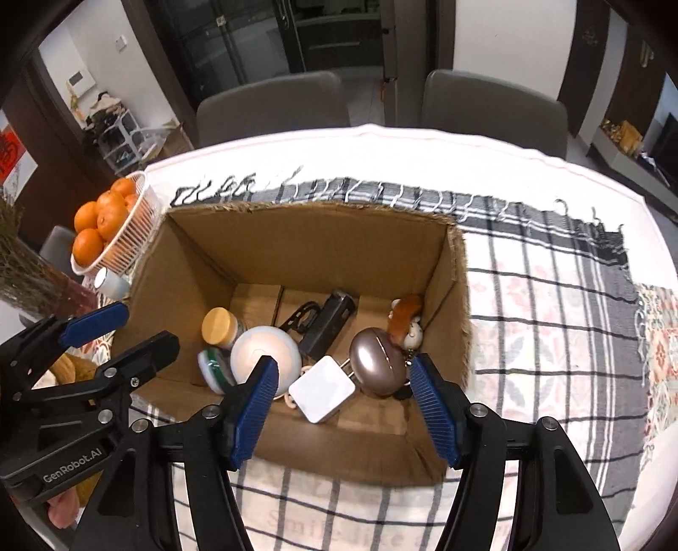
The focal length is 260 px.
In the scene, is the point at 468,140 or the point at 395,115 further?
the point at 395,115

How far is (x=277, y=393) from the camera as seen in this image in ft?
0.76

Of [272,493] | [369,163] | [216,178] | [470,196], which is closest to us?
[272,493]

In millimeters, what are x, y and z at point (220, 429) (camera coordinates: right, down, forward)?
(-38, 43, 67)

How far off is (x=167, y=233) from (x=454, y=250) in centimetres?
22.5

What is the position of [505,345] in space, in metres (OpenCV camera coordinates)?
(0.182, 0.060, 0.248)

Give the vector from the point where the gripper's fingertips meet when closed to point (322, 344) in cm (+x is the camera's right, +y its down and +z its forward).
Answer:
(-2.1, 1.5, 12.2)

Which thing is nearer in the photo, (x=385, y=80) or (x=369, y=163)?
(x=369, y=163)

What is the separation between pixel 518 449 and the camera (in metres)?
0.06

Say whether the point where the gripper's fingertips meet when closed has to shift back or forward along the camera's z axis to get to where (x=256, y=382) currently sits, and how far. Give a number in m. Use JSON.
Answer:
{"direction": "back", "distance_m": 0.038}

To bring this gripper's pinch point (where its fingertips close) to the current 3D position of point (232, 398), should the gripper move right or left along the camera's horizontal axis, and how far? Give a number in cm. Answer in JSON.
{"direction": "left", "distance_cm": 4.1}

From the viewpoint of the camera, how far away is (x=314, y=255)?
0.704ft

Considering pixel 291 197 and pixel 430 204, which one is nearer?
pixel 430 204

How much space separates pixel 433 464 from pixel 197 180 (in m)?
0.58

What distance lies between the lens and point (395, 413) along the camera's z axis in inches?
9.09

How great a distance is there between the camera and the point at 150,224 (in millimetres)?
391

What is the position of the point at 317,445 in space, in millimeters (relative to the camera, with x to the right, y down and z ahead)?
(-16, 99, 147)

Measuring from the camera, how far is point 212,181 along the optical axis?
1.422ft

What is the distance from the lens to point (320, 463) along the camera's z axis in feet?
0.36

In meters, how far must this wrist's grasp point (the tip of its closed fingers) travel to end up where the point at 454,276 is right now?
0.08

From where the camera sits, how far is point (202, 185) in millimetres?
434

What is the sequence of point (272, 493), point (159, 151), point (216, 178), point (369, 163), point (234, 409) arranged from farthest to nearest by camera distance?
point (159, 151) → point (216, 178) → point (369, 163) → point (272, 493) → point (234, 409)

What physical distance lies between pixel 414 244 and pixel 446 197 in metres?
0.23

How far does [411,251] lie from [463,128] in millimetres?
451

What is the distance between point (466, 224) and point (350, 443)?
0.992 feet

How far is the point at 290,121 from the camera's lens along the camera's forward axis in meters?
0.46

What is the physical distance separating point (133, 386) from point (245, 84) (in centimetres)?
163.1
